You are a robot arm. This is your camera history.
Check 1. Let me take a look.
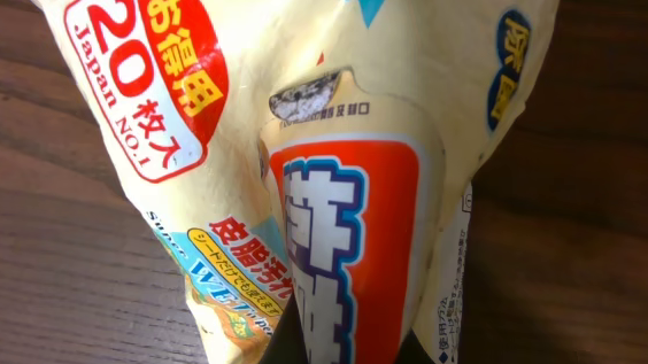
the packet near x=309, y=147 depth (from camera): 6.0cm
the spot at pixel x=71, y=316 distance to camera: 13.0cm
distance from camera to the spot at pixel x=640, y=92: 11.1cm
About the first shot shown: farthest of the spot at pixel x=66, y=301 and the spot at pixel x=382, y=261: the spot at pixel x=66, y=301
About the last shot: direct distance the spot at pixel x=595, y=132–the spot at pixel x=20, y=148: 18.8cm
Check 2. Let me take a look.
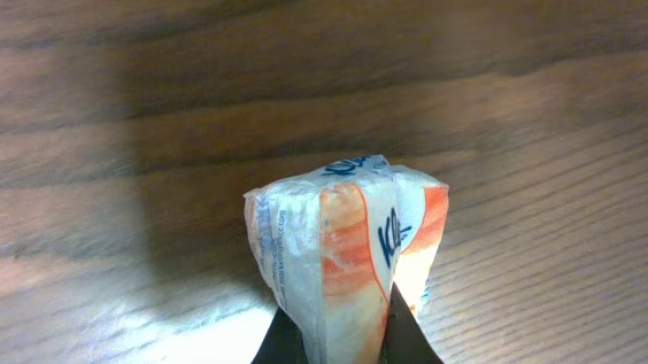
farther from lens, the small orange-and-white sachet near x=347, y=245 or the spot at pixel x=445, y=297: the spot at pixel x=445, y=297
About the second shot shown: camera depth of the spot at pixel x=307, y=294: 6.8cm
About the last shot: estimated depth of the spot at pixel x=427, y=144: 10.9cm
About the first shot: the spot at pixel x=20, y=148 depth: 12.7cm
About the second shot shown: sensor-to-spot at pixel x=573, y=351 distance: 13.4cm
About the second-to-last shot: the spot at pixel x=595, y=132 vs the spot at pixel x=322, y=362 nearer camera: the spot at pixel x=322, y=362
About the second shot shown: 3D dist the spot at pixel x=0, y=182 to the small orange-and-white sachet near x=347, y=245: 8.7cm
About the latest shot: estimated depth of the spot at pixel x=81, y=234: 9.7cm
